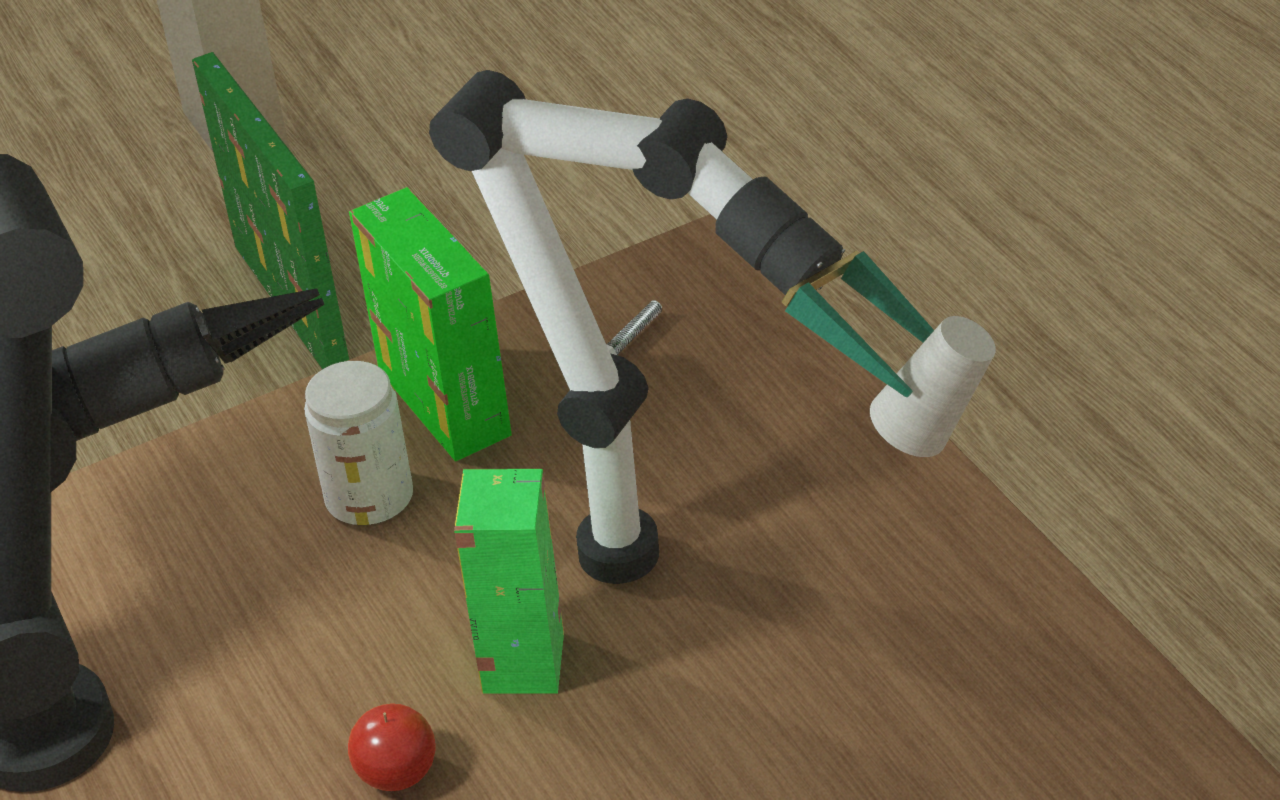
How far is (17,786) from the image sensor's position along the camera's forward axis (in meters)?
2.084

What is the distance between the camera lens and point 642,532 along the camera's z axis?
222.6 cm

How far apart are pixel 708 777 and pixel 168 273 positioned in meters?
2.097

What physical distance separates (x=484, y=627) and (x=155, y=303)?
1921 mm

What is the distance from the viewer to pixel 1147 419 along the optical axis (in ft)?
11.510

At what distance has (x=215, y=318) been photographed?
6.318 feet

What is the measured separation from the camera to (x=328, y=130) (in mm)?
4171

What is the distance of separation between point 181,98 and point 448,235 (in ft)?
6.712

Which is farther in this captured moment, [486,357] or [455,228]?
[455,228]

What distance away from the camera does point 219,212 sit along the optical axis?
402.0 cm

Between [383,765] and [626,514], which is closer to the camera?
[383,765]

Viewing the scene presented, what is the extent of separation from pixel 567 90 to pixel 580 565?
208.5 centimetres

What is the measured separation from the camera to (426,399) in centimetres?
236.0

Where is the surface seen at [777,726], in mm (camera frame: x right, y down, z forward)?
(120, 284, 2091)

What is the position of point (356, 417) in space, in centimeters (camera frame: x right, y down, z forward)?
(-26.1, 1.6, 221.0)

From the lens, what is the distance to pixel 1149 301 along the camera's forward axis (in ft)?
12.136
